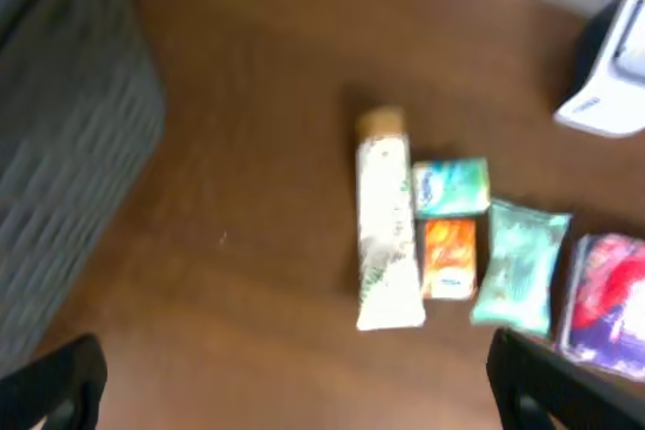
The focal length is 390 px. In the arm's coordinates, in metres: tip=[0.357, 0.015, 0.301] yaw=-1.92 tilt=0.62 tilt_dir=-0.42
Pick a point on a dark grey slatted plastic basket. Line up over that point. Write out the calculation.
Dark grey slatted plastic basket: pixel (31, 163)
Where the gripper would land: (283, 296)
Offset right in the image: about -0.145 m
Offset up in the image: about 0.080 m
Image right, in the arm's axes = (cos(yaw), sin(yaw)) = (cos(-1.92), sin(-1.92)) = (-0.342, -0.940)
Image up, in the arm's axes = (-sin(yaw), cos(yaw)) = (0.940, -0.342)
Move = offset right * image right + offset up * image up = -0.145 * (-0.342, -0.940) + 0.080 * (0.940, -0.342) = (0.125, 0.109) m
Target = tip + move = (0.357, 0.015) + (0.125, 0.109) = (0.482, 0.124) m
Distance to move = sqrt(0.125^2 + 0.109^2) = 0.166 m
Lined up before the move (within 0.02 m)? 0.166 >= 0.02, so no
